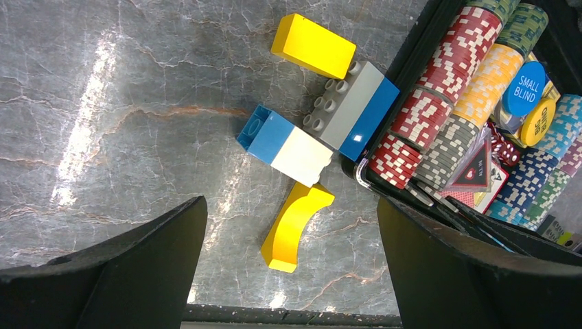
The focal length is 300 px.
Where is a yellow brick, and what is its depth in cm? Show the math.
Position in the image: (313, 46)
Edges: (277, 30), (350, 63)
Apparent size = √((350 − 277)² + (63 − 30)²) = 80 px
Physical size ≈ 5.4 cm
Depth = focal length × physical size ÷ apparent size = 300 × 5.4 ÷ 80 = 20.2 cm
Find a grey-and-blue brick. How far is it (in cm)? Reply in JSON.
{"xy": [353, 110], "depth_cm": 21.4}
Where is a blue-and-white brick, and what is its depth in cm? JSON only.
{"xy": [284, 144], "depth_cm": 20.0}
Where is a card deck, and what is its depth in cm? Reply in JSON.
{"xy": [495, 185], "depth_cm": 31.8}
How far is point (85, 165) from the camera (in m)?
0.186
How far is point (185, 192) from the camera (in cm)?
21.7
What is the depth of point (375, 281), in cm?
33.5
